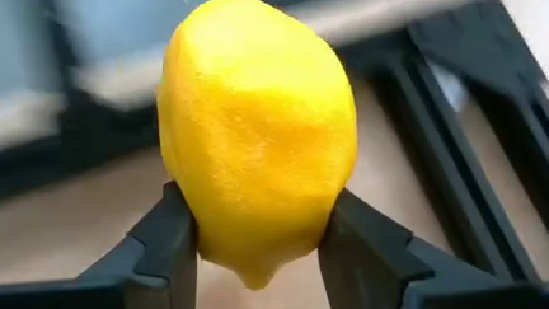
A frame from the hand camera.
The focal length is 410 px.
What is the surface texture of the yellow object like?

It looks slightly bumpy and uneven, with a soft shine.

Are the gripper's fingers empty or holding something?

Holding something

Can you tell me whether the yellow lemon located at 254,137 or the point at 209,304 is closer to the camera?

Closer: the yellow lemon located at 254,137

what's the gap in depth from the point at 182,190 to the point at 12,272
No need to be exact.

Roughly 0.07 m.

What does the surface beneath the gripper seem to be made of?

Possibly wood, but it's too blurry to be sure

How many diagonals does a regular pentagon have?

A regular pentagon has five diagonals.

